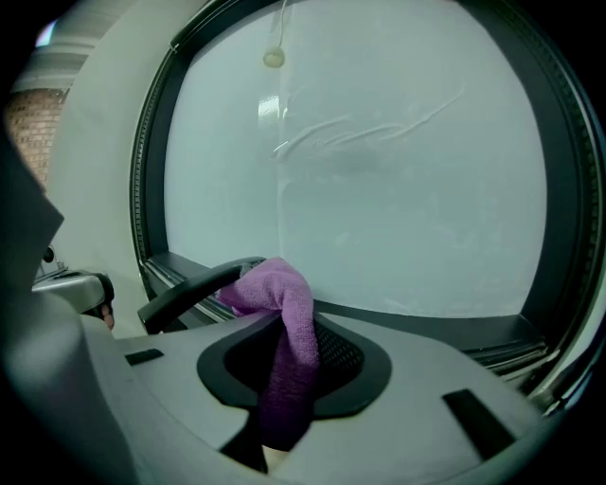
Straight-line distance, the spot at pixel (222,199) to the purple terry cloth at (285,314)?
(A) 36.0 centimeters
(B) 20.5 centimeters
B
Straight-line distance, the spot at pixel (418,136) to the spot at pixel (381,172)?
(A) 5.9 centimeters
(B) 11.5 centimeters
A
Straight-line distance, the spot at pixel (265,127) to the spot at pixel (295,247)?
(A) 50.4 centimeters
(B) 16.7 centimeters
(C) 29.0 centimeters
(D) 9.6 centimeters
B
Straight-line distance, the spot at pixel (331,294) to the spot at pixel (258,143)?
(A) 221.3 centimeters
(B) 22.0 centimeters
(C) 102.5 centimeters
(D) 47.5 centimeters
B
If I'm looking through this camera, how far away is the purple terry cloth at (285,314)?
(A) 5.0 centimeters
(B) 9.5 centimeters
B
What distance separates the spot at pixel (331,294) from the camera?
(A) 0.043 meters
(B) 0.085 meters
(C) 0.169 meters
C
